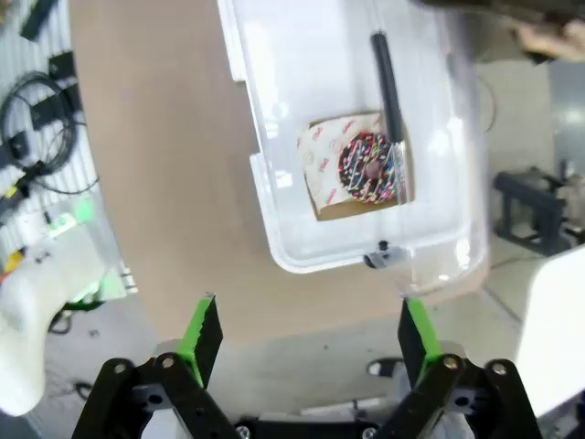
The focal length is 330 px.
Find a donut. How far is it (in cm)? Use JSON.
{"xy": [366, 165], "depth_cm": 42.2}
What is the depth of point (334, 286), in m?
0.514
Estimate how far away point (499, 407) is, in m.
0.071
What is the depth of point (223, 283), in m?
0.507
